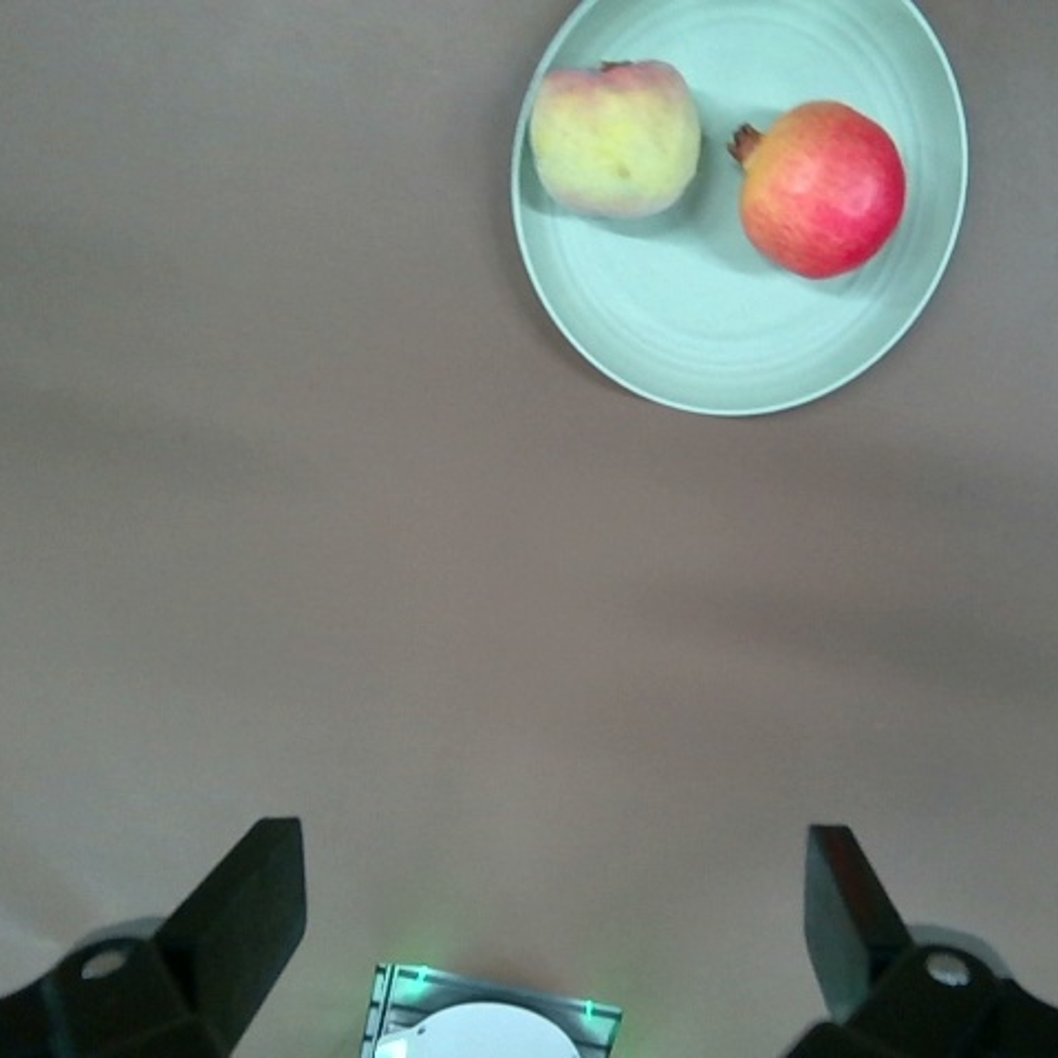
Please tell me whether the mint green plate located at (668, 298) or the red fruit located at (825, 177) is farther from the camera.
the mint green plate
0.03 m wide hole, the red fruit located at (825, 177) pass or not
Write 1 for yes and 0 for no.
0
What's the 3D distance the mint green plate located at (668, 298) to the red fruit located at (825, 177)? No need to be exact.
11 cm
